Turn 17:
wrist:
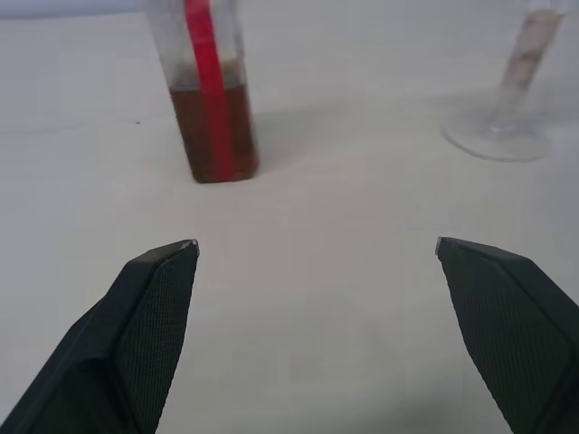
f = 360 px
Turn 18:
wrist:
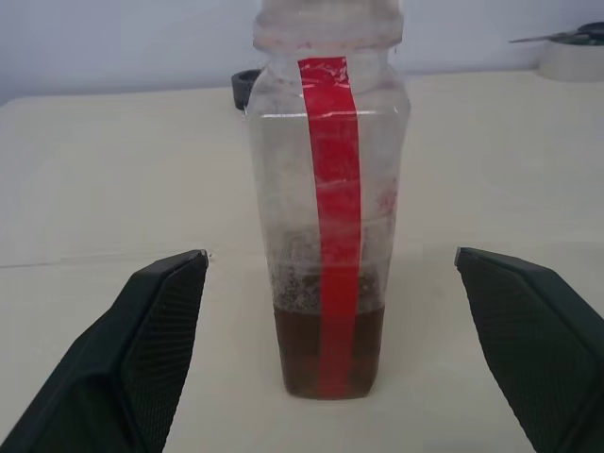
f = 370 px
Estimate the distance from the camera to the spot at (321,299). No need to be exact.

132 mm.

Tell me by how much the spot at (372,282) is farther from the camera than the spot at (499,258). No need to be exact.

42 mm.

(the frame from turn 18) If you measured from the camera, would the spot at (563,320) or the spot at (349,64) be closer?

The spot at (563,320).

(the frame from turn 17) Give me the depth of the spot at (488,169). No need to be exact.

219 mm.

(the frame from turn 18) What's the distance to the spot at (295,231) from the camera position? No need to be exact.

117 mm.

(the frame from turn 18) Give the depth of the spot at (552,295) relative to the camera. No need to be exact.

68 mm.

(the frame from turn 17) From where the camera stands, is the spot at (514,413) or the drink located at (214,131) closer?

The spot at (514,413).

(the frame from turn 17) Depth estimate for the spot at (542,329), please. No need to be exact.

62 mm.

